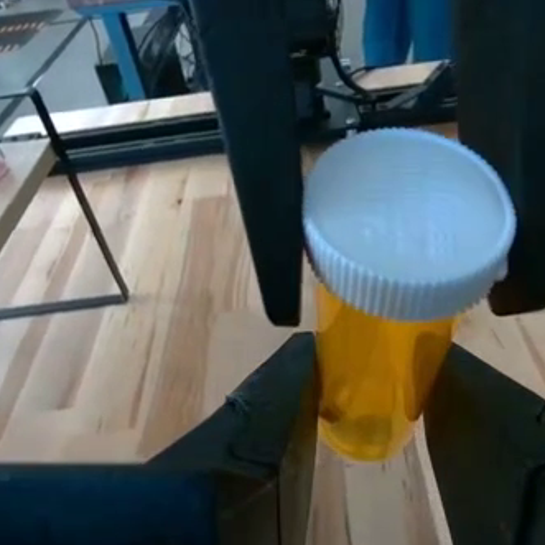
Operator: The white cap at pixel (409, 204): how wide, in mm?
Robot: Approx. 26 mm.
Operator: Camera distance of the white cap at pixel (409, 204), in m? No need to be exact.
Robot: Approx. 0.07 m.
